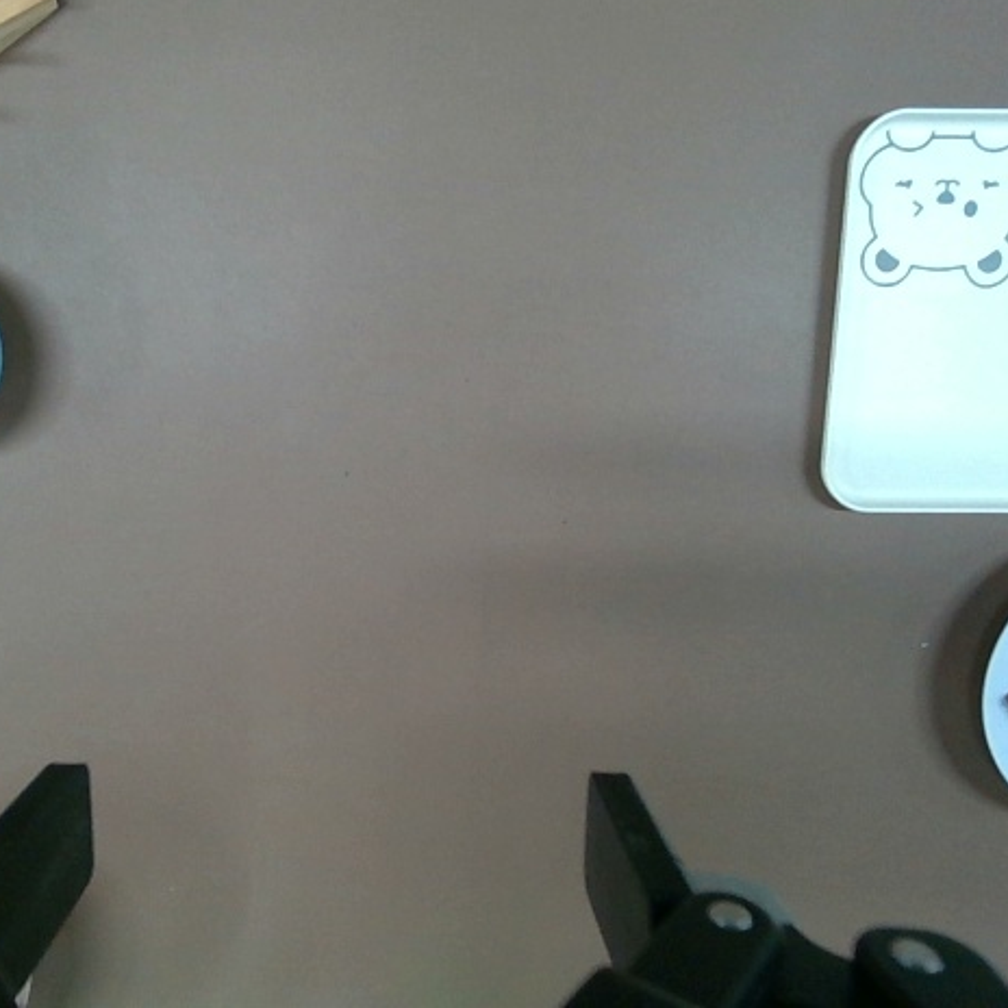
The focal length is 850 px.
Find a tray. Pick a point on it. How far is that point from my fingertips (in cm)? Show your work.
Where the fingertips would meet: pixel (340, 814), depth ≈ 16.4 cm
Tray: pixel (954, 389), depth ≈ 57.9 cm
Forward = object depth - fingertip depth = 57.9 - 16.4 = 41.5 cm
Right of the fingertips ≈ 40.0 cm
Down from the fingertips ≈ -13.6 cm
Distance = sqrt(forward^2 + right^2 + down^2) = sqrt(41.5^2 + 40.0^2 + (-13.6)^2) = 59.2 cm
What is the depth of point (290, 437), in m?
0.589
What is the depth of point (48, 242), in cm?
56.8
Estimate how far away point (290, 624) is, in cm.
61.1
